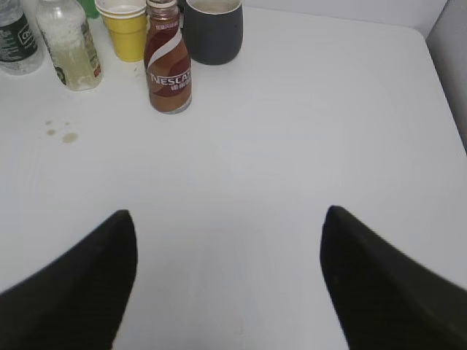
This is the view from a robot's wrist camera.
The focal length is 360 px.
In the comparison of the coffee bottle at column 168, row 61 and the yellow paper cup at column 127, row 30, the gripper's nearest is the coffee bottle.
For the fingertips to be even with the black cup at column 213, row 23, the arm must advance 16.3 inches.
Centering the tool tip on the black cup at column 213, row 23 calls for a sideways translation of 0.6 inches to the left.
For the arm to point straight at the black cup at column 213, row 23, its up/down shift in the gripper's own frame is 1.7 inches up.
